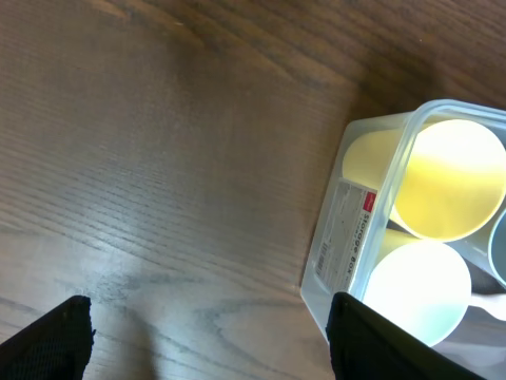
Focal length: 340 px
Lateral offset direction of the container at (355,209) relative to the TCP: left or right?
right
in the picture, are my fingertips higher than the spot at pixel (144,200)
no
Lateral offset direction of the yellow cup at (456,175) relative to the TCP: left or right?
right
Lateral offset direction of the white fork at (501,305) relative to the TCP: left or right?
right
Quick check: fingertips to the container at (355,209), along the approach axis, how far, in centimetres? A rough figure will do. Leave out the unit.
13
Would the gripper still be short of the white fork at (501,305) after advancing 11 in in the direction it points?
no
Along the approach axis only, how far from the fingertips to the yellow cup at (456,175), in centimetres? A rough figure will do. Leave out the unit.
14
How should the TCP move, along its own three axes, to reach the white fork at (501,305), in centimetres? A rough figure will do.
28 right, 17 down, 17 forward
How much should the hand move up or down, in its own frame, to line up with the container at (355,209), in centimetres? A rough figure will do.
4 down
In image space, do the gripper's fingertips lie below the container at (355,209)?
yes
